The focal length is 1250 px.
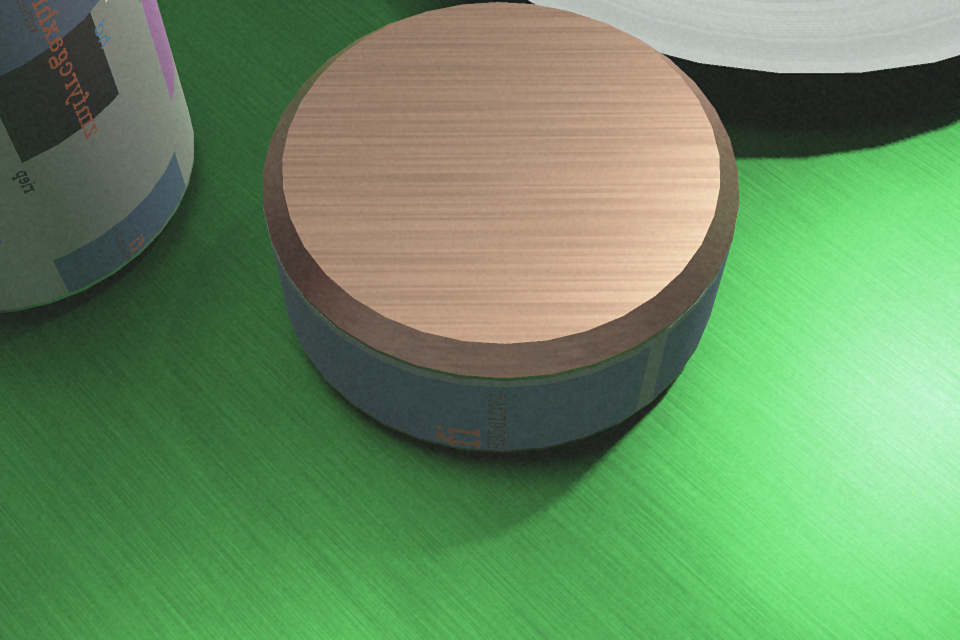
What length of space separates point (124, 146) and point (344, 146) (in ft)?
0.133

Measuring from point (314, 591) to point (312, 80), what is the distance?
93 millimetres

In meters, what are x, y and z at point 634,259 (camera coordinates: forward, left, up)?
(0.209, -0.026, 0.010)

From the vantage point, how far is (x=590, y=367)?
0.666 ft

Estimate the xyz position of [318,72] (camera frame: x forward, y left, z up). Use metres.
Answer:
(0.234, 0.030, 0.046)

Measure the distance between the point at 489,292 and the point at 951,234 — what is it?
0.108m

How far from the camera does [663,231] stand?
212 millimetres

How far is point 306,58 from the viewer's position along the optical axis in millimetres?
281

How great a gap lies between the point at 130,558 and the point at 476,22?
0.383ft

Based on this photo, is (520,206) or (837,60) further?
(837,60)

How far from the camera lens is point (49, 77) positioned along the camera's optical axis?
0.201m

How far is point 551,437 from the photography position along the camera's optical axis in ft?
0.724

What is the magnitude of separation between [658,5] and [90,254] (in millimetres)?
131

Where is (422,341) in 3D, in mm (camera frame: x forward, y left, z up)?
(201, 9, -3)

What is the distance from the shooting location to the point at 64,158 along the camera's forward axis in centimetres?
21.5

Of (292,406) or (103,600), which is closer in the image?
(103,600)

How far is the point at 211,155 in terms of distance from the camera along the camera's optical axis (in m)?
0.266

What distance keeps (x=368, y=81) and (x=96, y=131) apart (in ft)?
0.161

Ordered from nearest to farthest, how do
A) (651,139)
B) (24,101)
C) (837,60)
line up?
(24,101) < (651,139) < (837,60)

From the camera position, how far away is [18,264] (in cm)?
22.9

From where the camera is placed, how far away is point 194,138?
0.268 m

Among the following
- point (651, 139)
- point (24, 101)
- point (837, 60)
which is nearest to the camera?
point (24, 101)
